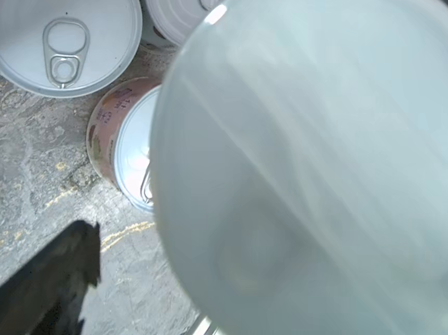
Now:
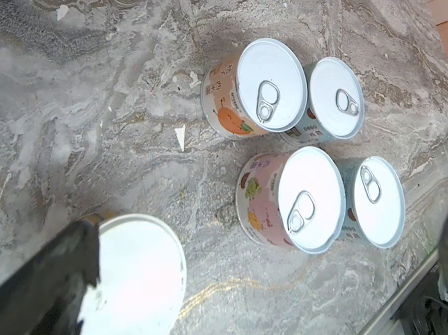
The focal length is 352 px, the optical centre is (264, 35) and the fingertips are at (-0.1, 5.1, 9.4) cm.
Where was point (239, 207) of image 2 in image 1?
[95, 165]
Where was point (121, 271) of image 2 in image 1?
out of view
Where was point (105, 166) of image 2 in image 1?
out of view
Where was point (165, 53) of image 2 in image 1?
out of view
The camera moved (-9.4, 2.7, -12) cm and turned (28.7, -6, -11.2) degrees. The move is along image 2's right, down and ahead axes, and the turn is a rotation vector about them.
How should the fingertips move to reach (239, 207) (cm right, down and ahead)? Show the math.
In image 1: (95, 165)
Lens distortion: small
Without the rotation = (95, 165) rotated by (-28.7, 6, 11.2) degrees = (38, 367)
Disparity in x = 38 - 239 = -201 px
Pixels from centre = 38 - 264 = -226 px
Depth = (focal length · move right - pixels from centre · move ahead) / disparity = (352 · (-9.4) - (-226) · (-12)) / (-201) = (-3308.8 - 2712) / (-201) = -6020.8 / (-201) = 30.0 cm
Right of the camera ≈ -2.1 cm
Down from the camera ≈ 13.7 cm
Offset = (right, down, depth) - fingertips = (-2.1, 13.7, 30.0) - (-0.1, 5.1, 9.4) = (-2.0, 8.6, 20.6) cm
Between the fingers? no
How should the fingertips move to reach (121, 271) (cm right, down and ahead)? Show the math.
In image 1: out of view, so can't triangulate
Estimated depth ≈ 18.1 cm
Right of the camera ≈ -7.3 cm
Down from the camera ≈ 11.4 cm
Offset = (right, down, depth) - fingertips = (-7.3, 11.4, 18.1) - (-0.1, 5.1, 9.4) = (-7.2, 6.3, 8.7) cm
Between the fingers? no
